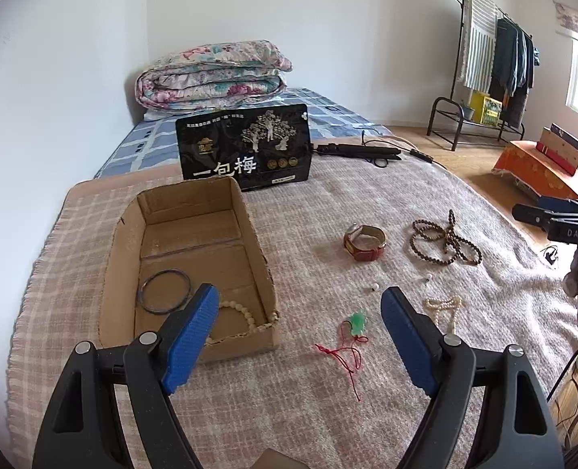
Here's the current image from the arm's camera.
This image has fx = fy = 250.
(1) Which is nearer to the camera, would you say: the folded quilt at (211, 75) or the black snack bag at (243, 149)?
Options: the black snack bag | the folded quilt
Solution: the black snack bag
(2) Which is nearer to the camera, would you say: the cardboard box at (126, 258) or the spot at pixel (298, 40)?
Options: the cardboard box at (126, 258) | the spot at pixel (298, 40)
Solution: the cardboard box at (126, 258)
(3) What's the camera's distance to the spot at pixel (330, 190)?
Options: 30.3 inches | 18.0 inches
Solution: 18.0 inches
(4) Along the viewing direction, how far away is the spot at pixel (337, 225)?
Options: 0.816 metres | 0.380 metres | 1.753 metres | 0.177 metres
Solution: 0.380 metres
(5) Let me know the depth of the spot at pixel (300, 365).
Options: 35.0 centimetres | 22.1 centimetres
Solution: 22.1 centimetres
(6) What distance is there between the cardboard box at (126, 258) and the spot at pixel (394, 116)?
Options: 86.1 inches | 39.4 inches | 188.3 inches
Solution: 86.1 inches
